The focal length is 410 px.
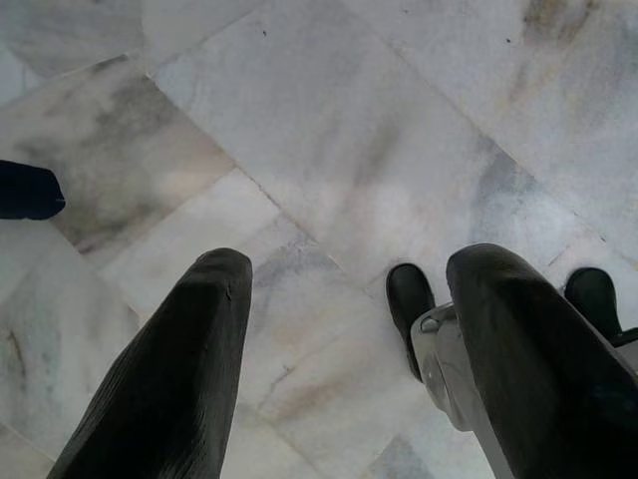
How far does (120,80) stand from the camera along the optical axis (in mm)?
696

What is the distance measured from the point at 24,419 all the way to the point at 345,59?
82.6 cm

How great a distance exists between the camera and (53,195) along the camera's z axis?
667 mm

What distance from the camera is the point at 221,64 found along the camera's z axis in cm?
68.0

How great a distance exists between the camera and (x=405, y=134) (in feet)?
2.15

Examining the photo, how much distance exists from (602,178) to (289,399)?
60.4cm

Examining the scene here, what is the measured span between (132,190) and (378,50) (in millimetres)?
474

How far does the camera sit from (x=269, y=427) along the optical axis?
0.67 meters

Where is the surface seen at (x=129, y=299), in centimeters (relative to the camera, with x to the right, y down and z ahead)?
(-33.3, 10.2, 69.1)

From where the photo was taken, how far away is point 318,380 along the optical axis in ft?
2.16

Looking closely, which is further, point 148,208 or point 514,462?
point 148,208

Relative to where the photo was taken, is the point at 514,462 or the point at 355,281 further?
the point at 355,281

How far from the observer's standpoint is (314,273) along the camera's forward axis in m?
0.67

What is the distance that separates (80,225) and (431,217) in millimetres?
597

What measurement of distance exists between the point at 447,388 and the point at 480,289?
0.906ft

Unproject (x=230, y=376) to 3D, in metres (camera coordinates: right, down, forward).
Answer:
(-0.018, 0.026, 0.077)

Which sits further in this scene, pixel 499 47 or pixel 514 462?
pixel 499 47

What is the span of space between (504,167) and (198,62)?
1.748 ft

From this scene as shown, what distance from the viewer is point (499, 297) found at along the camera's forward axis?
0.249 ft

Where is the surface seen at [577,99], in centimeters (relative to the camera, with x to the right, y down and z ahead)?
(39.6, -22.0, 63.1)

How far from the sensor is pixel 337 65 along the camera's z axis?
66.4 cm
